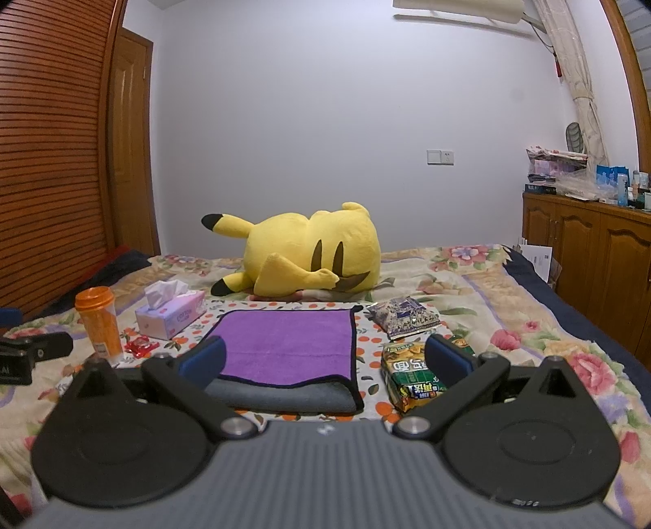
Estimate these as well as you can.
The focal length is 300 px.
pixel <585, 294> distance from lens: 105 cm.
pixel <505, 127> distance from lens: 157 cm.
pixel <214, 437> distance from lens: 5 cm.
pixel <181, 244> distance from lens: 205 cm.
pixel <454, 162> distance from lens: 170 cm.
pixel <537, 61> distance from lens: 137 cm.
